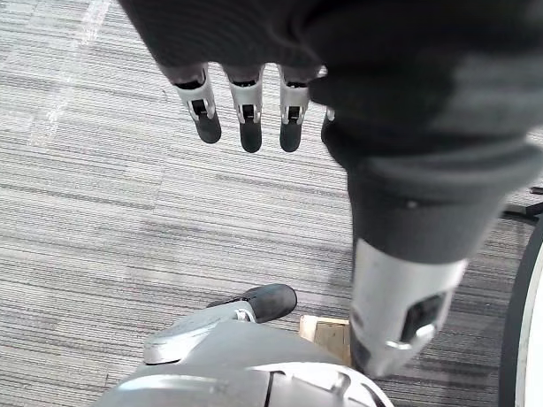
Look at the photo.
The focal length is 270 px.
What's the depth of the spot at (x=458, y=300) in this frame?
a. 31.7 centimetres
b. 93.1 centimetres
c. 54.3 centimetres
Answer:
c
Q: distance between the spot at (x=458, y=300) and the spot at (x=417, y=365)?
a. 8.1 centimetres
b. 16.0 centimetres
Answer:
b
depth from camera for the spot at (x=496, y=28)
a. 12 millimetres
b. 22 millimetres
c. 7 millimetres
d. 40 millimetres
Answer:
d
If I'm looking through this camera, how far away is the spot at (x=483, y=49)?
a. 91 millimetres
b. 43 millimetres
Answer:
b
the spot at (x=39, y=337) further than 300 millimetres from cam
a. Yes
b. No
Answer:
a
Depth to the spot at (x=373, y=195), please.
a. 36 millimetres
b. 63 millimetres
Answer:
b
